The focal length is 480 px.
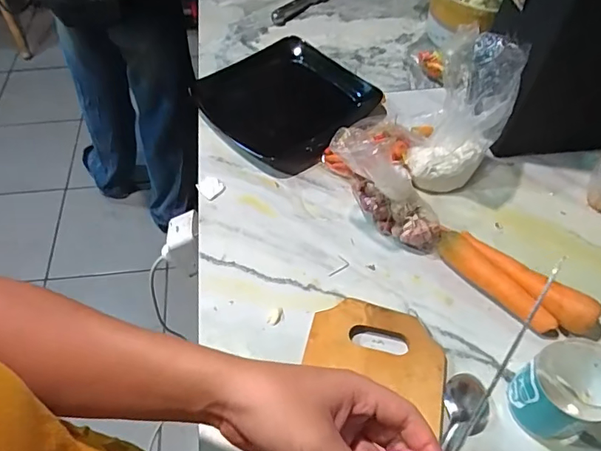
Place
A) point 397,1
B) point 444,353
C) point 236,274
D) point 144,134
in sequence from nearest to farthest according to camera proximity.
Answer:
point 444,353 < point 236,274 < point 397,1 < point 144,134

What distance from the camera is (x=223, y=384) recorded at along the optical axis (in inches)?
11.54

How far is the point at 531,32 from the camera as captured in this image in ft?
1.815

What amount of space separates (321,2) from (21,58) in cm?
196.5

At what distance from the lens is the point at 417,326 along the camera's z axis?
0.496m

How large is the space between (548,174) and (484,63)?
0.581ft

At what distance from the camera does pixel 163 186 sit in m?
1.553

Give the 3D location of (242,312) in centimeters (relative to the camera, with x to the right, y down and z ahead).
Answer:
(-6.3, 9.4, 51.2)

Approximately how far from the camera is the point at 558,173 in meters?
0.642

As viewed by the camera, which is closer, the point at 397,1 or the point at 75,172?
the point at 397,1

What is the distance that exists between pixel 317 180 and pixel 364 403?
1.213ft

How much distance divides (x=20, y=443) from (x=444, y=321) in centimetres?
41.5

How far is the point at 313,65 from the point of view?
750 millimetres

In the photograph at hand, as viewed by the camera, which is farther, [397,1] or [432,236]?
[397,1]

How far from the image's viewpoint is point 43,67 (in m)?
2.216

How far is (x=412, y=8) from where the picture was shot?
887mm

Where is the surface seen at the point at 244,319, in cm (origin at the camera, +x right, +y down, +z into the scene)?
(-6.1, 10.1, 50.7)

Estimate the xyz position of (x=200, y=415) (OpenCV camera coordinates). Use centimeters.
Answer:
(-6.6, 12.5, 30.8)

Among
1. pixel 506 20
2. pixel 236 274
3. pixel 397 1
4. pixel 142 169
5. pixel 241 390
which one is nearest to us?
pixel 241 390

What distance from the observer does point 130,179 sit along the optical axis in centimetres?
168.3

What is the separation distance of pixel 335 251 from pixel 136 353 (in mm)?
300

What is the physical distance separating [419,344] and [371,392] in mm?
192

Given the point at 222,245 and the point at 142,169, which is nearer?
the point at 222,245
